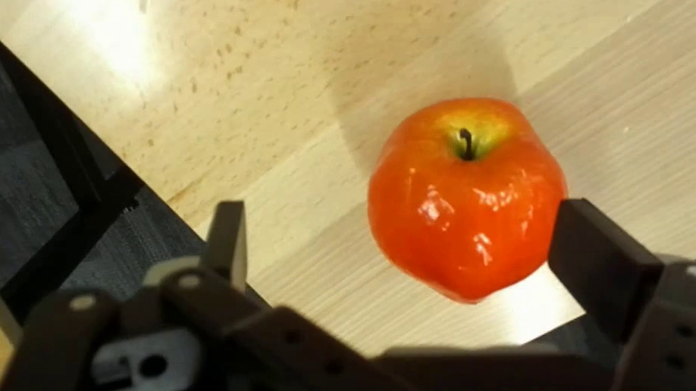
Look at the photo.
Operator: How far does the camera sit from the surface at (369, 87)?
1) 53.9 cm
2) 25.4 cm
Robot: 2)
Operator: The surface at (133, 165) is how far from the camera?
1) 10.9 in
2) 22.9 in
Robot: 1)
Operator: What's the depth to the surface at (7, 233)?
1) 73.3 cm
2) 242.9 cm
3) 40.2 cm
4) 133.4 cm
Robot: 4)
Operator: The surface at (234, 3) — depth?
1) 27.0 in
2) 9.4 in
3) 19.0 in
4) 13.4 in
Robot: 2)
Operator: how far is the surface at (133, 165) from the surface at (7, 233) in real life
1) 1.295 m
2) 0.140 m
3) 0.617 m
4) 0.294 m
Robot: 1)
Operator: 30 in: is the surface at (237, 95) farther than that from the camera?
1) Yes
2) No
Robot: 2)
